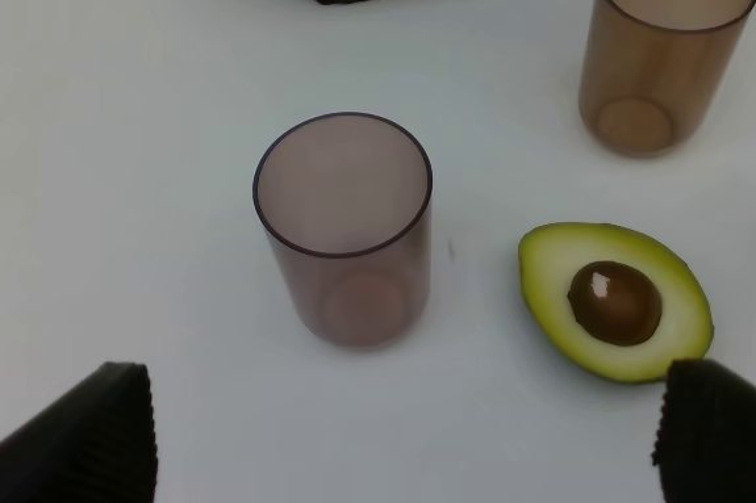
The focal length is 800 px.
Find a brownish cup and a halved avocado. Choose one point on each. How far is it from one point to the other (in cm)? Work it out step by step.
Brownish cup: pixel (342, 229), depth ≈ 39.6 cm
Halved avocado: pixel (614, 298), depth ≈ 34.1 cm
Gap in the image plane ≈ 12.1 cm
Depth gap = 39.6 − 34.1 = 5.5 cm
Distance = √(gap in the image plane² + depth gap²) = √(12.1² + 5.5²) = 13.3 cm
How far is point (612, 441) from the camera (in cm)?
35.1
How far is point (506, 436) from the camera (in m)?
0.356
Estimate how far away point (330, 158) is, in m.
0.357
